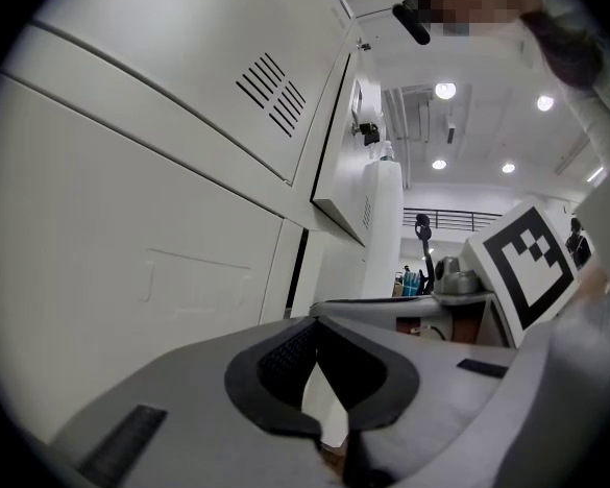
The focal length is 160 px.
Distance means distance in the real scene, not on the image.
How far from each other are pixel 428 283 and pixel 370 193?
1.076m

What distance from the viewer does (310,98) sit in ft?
0.446

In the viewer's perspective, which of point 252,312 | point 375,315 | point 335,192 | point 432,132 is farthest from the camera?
point 432,132

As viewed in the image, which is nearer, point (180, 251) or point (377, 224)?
point (180, 251)

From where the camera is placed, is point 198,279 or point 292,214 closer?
point 198,279

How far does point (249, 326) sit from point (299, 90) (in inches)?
8.98

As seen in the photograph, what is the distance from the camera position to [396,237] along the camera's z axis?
0.417 meters

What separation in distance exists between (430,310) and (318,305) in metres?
0.082

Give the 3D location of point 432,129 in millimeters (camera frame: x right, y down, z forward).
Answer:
(3752, -3382, 3133)

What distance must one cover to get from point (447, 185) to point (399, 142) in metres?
2.750

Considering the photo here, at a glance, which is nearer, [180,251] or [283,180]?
[180,251]

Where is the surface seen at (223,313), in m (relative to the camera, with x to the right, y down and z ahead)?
(-0.055, 0.047, 0.095)

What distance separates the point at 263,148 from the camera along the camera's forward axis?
0.105 m

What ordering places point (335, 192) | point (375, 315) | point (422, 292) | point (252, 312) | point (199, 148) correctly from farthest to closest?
point (422, 292) > point (335, 192) > point (252, 312) > point (375, 315) > point (199, 148)

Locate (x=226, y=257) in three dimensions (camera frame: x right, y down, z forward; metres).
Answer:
(-0.050, 0.009, 0.095)

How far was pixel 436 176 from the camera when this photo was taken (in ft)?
15.133

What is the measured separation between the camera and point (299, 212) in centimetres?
14.9

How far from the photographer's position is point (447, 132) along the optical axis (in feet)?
9.187

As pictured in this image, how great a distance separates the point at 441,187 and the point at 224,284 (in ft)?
23.974

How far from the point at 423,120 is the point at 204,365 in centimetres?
576.1

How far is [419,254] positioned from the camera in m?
5.240

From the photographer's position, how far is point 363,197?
0.280 meters

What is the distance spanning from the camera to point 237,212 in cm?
9.7
